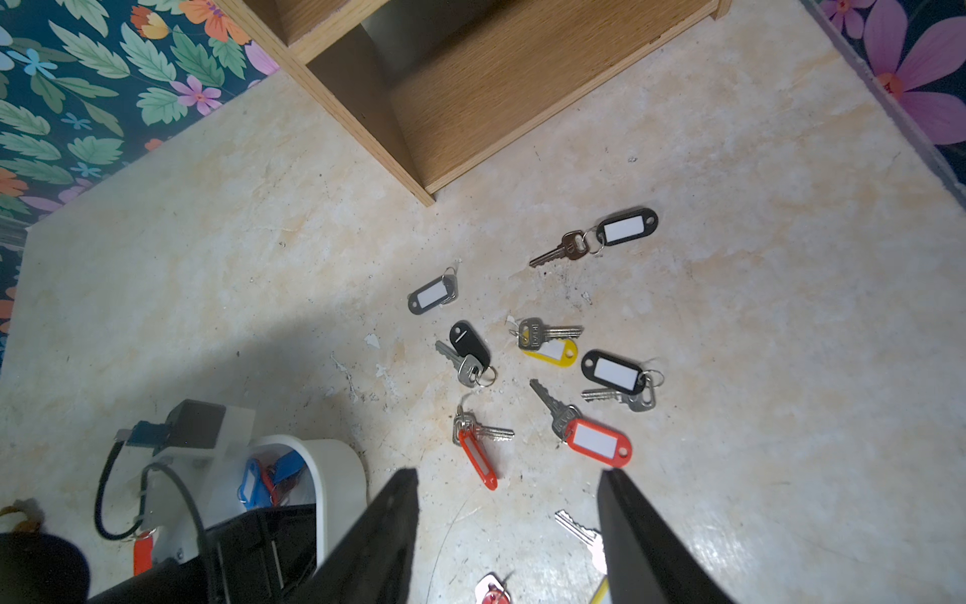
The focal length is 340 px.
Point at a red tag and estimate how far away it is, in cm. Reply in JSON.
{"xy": [591, 439], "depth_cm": 25.3}
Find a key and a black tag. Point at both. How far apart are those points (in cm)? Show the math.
Key: pixel (535, 332), depth ≈ 28.5 cm
Black tag: pixel (468, 345), depth ≈ 30.0 cm
Gap in the image plane ≈ 5.9 cm
Depth gap = 30.0 − 28.5 = 1.5 cm
Straight-line distance = √(gap in the image plane² + depth gap²) = √(5.9² + 1.5²) = 6.1 cm
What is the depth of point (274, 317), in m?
0.381
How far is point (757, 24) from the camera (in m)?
0.293
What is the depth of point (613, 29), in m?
0.320
